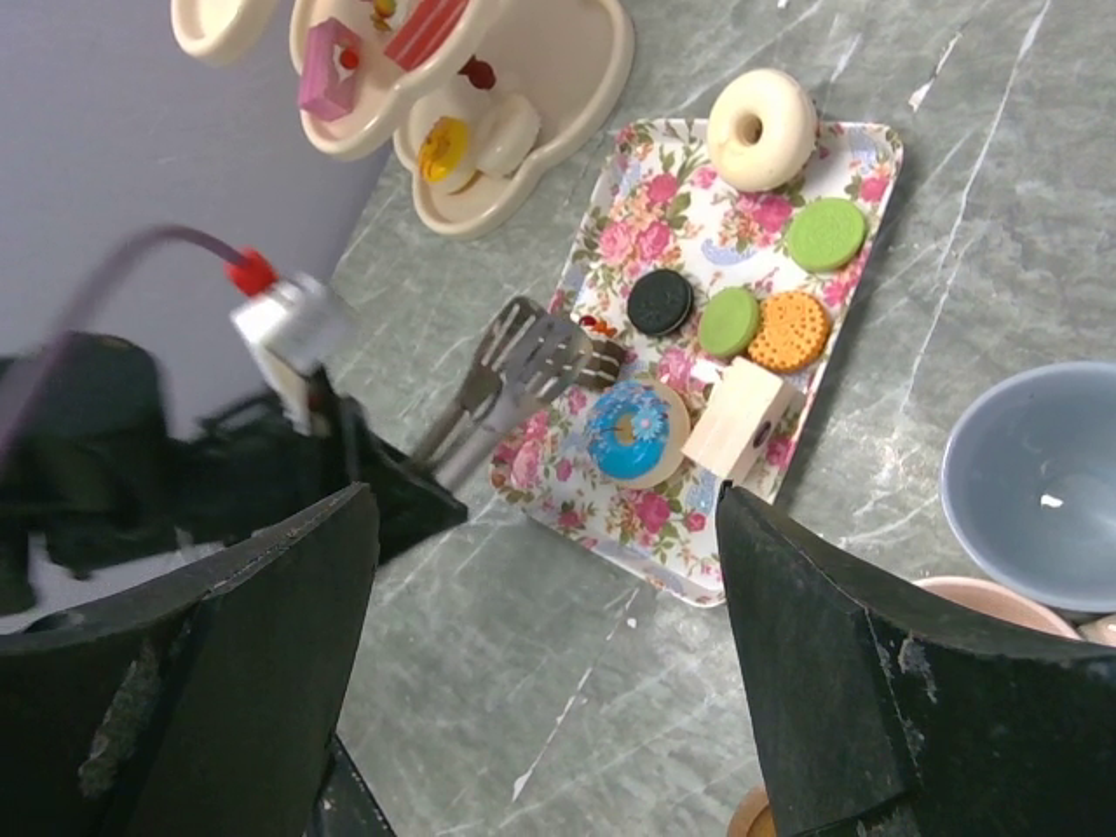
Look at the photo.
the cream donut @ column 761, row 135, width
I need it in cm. 6.5 centimetres
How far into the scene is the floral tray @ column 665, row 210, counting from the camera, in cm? 48.5 centimetres
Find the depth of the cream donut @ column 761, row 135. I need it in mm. 418 millimetres
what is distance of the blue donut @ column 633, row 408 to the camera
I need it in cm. 42.2 centimetres
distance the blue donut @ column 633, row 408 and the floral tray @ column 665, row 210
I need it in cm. 15.7 centimetres
